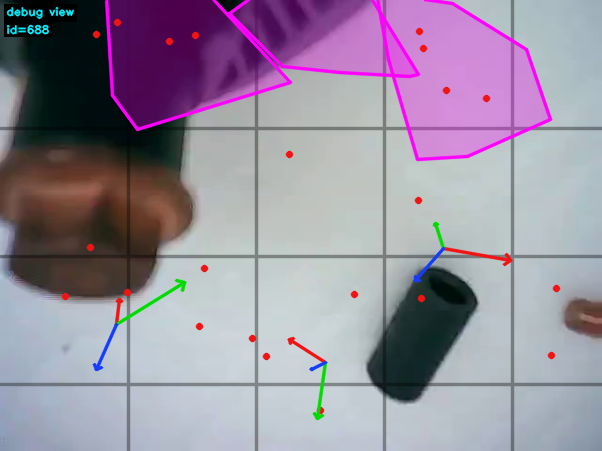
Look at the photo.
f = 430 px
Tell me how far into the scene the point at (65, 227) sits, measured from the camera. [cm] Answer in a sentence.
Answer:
The z-distance from the camera to the point at (65, 227) is 5.8 centimetres.
